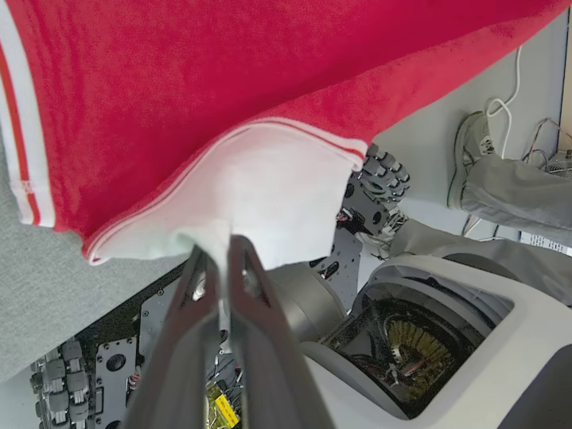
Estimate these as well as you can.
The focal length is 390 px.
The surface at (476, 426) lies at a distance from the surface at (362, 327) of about 15.3 cm.
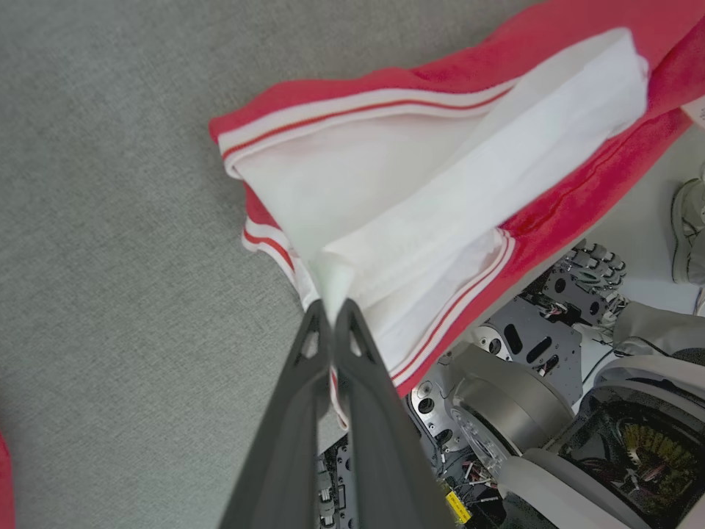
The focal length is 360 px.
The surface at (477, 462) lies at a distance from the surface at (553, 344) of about 23.0 cm.
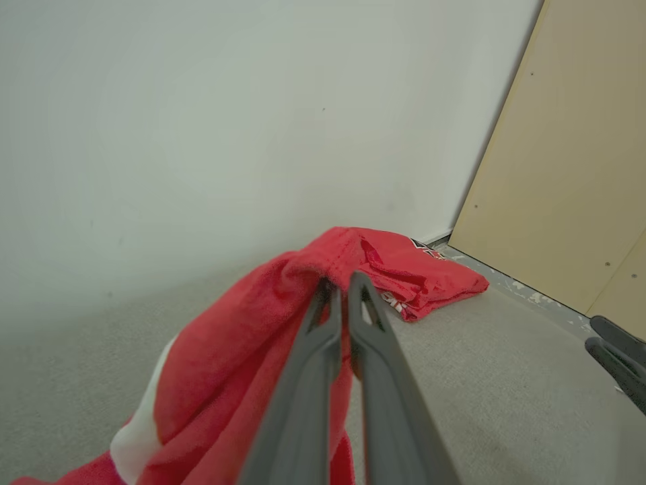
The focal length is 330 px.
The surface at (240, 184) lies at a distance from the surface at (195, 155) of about 10.1 cm.
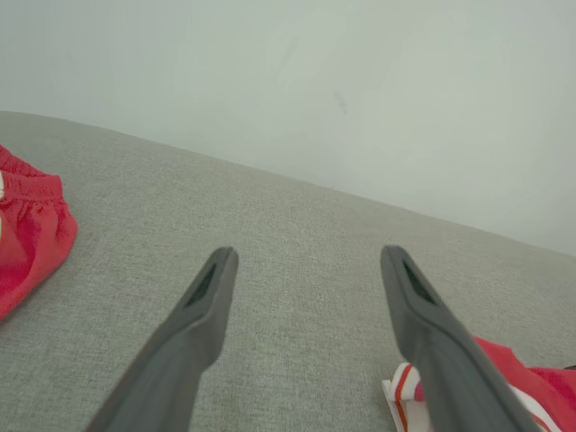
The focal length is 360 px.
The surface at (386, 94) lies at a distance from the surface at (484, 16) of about 18.3 cm.
